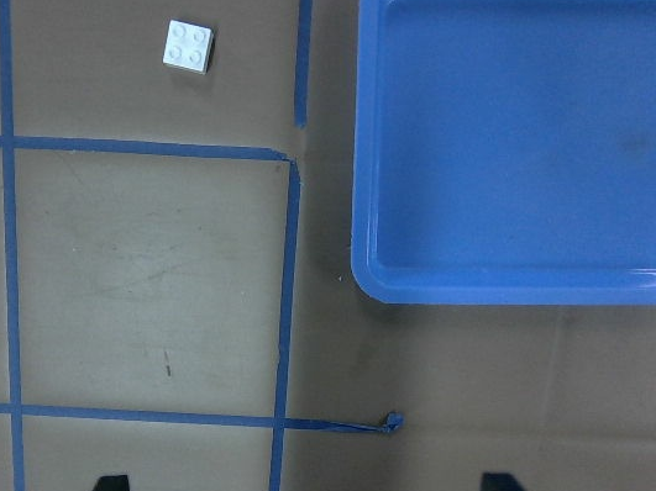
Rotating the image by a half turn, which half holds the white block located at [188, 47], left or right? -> Right.
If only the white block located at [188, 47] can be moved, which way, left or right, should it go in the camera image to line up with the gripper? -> Right.
